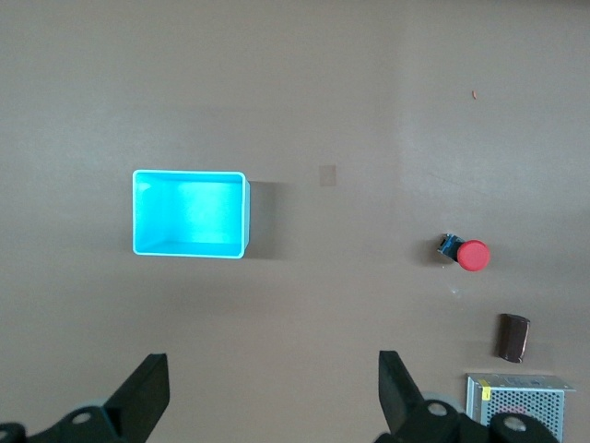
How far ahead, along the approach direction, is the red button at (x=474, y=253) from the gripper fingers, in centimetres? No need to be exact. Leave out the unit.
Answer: 27
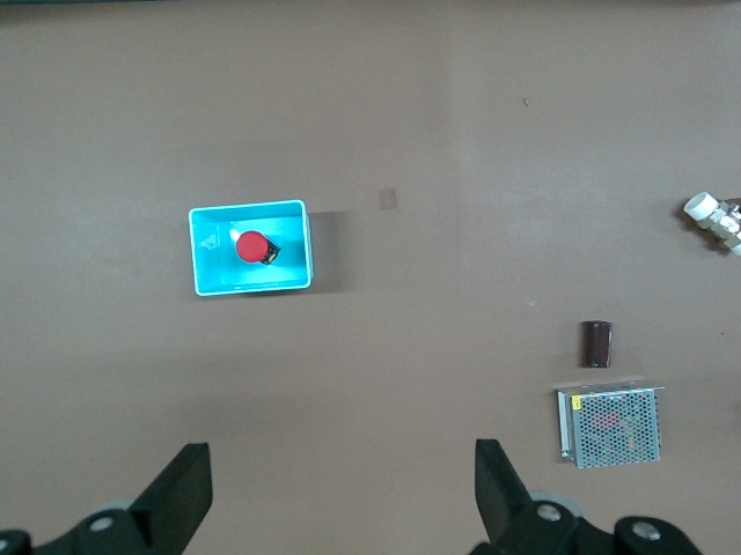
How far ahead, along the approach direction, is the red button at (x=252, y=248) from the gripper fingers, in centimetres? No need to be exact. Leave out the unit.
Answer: 39
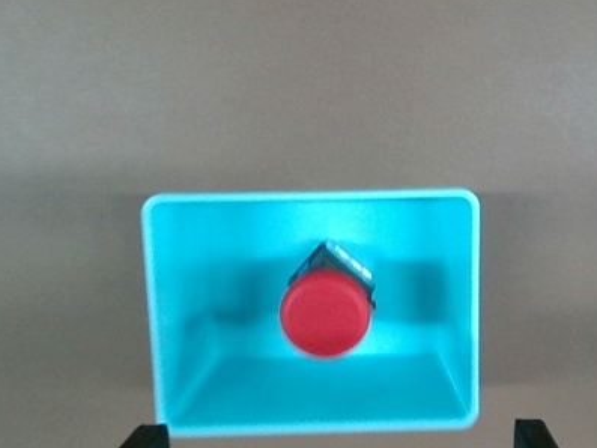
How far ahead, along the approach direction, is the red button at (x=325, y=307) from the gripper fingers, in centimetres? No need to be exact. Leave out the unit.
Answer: 8
